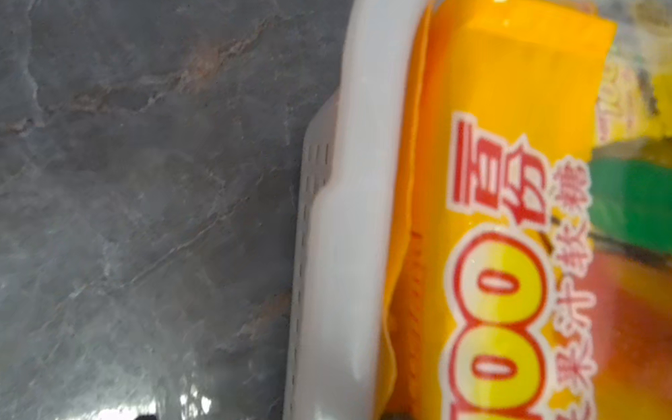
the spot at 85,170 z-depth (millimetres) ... 154
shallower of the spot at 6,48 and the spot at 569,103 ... spot at 569,103
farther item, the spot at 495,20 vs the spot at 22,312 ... spot at 22,312
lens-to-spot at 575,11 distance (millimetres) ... 108
